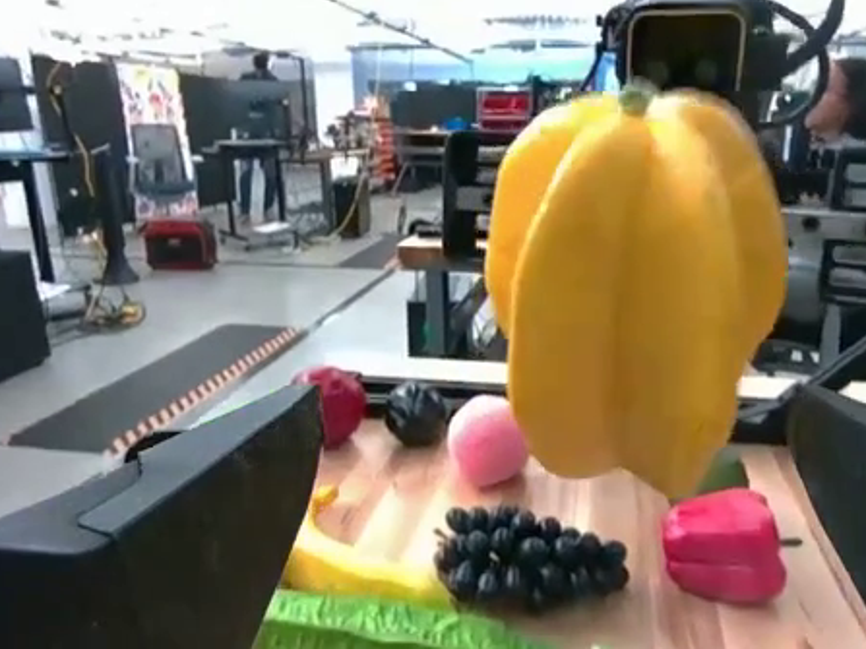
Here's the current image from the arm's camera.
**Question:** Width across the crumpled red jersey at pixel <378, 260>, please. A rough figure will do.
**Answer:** I don't see the crumpled red jersey anywhere in the frame.

